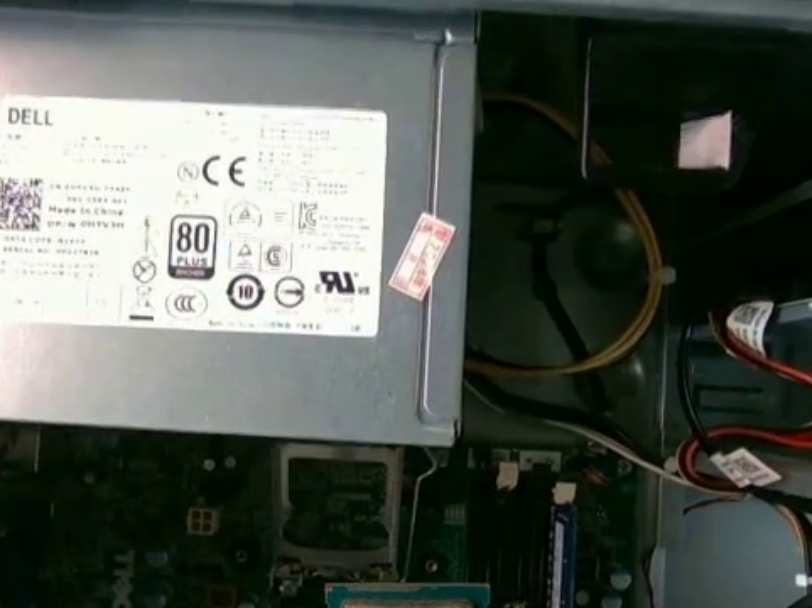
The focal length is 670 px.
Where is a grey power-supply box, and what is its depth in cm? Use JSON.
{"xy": [135, 222], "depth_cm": 12.5}
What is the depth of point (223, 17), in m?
0.125
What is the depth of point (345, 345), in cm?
12.4
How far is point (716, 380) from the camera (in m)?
0.269
